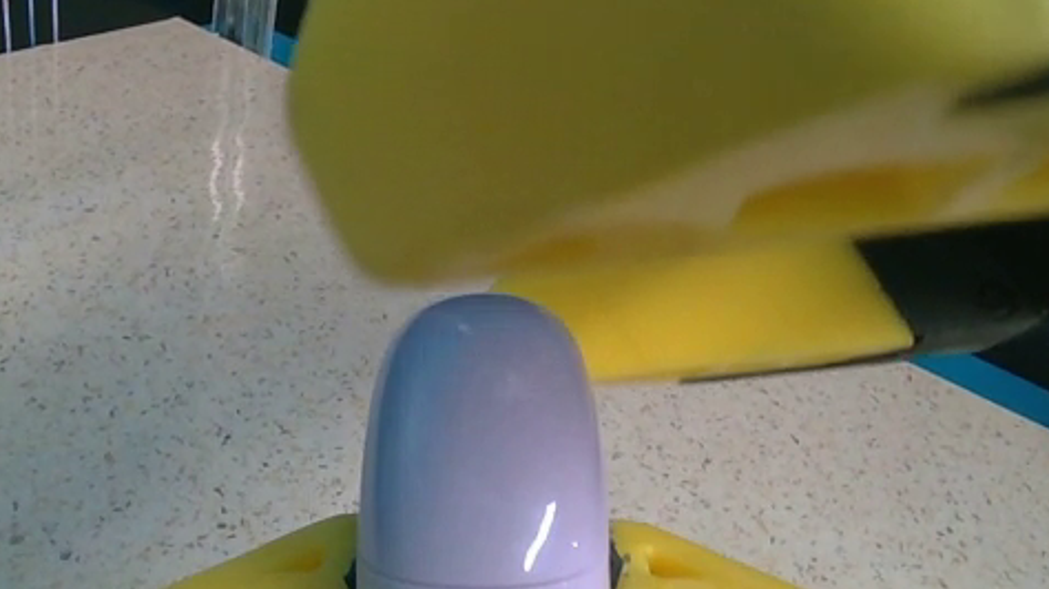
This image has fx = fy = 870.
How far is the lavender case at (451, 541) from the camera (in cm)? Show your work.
Actual size ≈ 1.9 cm
Endpoints: (359, 541), (609, 541)
Size in the image = 609 − 359 = 250 px
Depth = focal length × actual size ÷ size in the image = 870 × 1.9 ÷ 250 = 6.6 cm
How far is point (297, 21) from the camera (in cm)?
73.2
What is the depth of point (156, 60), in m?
0.619
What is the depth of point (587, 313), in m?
0.132
